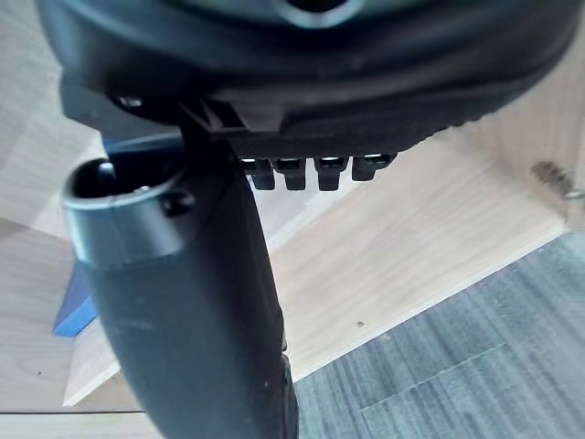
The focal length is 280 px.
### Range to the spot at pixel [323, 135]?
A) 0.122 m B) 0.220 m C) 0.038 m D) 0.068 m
D)

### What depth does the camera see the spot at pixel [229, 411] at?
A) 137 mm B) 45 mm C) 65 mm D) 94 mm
C)

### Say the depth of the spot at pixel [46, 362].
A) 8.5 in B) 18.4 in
B)

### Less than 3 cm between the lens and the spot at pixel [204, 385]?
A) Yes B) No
B)

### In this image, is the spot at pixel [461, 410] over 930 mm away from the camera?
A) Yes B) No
B)

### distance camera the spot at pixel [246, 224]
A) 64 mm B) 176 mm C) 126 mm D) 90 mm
A)

